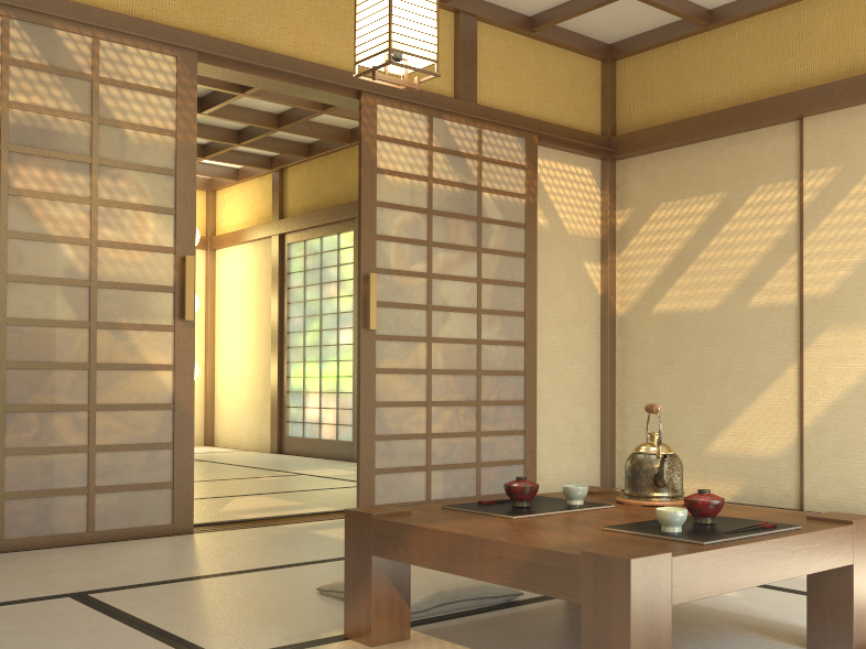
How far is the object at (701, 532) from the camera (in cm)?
238.2
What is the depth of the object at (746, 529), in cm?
233.6
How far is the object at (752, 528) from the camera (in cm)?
232.2
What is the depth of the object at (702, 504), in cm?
243.5
